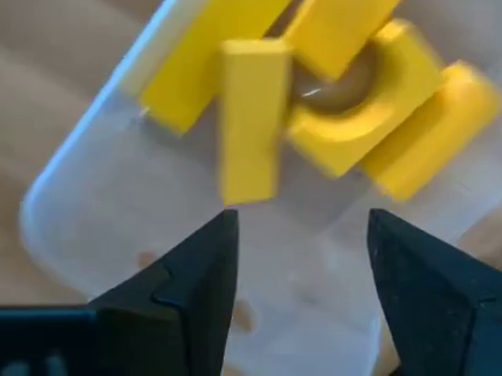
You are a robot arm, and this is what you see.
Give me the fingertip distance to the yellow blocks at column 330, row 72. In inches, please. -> roughly 3.1 in
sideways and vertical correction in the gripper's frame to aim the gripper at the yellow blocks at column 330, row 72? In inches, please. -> right by 0.6 in, up by 1.2 in
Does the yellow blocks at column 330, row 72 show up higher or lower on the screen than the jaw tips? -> higher
